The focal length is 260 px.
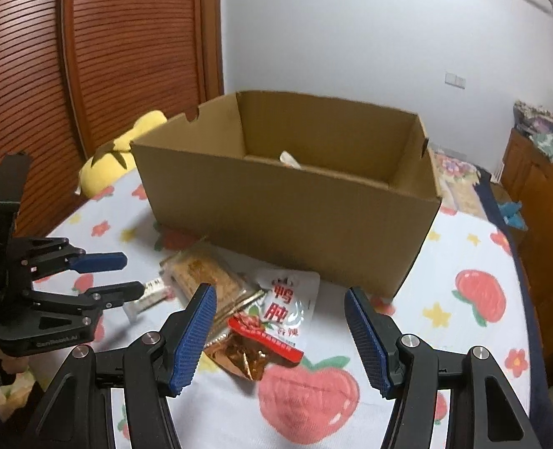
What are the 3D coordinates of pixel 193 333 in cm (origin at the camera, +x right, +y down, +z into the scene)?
(-3.1, 4.1, 8.6)

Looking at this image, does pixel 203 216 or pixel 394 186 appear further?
pixel 394 186

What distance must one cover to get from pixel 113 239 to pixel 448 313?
0.423m

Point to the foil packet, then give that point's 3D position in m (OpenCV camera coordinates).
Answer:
(245,353), at (-0.023, 0.098, 0.176)

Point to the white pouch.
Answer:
[287, 304]

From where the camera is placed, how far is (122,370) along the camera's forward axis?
62 millimetres

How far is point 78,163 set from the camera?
0.712m

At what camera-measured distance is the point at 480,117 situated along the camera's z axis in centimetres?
140.3

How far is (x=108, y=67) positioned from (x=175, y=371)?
3.369ft

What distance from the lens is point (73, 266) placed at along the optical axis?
0.582ft

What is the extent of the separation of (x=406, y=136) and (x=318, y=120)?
0.140 metres

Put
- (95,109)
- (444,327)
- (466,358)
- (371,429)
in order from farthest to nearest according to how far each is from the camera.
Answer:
(95,109), (444,327), (371,429), (466,358)

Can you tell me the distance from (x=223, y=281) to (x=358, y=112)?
304mm

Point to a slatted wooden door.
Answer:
(82, 68)

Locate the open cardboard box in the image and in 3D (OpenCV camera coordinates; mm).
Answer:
(287,204), at (8, -16, 205)

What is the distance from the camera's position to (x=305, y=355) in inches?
7.68

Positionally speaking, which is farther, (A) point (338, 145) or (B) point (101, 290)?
(A) point (338, 145)

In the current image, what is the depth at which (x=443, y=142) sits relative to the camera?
5.530 ft

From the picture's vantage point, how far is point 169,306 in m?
0.232

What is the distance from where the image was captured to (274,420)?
152mm

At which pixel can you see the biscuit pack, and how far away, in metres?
(203,275), 0.238 metres

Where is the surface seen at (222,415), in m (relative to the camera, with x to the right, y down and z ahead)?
(-0.042, 0.147, 0.155)
